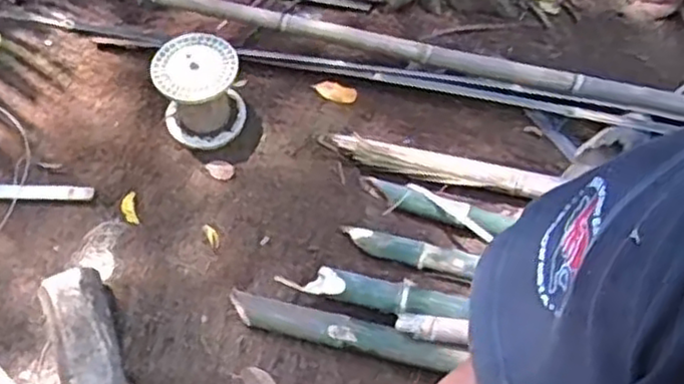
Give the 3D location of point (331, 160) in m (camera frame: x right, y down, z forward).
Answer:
(-0.026, -0.073, 1.706)

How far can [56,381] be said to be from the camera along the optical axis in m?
1.48

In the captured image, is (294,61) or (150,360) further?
(294,61)

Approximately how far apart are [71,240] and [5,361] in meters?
0.30

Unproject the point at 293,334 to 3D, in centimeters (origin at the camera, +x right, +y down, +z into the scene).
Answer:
(-10.2, 29.7, 150.8)

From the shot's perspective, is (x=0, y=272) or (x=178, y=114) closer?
(x=0, y=272)

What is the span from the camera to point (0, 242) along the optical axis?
5.291 feet

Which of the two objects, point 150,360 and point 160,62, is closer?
point 150,360

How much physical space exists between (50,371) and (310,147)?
76.3 cm

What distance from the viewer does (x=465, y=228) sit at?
1599mm

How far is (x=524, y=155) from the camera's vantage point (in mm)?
1707

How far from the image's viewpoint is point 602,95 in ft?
5.52

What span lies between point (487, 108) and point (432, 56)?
0.589 ft

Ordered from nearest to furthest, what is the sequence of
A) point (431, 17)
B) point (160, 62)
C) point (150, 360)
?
point (150, 360), point (160, 62), point (431, 17)

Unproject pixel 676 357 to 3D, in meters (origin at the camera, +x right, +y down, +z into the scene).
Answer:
(0.112, 0.056, 0.251)

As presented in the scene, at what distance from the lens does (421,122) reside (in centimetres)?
175.3

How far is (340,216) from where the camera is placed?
165.1 cm

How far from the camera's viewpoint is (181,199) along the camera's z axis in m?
1.67

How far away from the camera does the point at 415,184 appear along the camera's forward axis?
5.419 ft

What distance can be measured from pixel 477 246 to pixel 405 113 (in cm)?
36.7

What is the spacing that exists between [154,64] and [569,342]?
1.50m

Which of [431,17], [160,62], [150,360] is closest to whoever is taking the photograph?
[150,360]

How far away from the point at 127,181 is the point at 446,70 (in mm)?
801
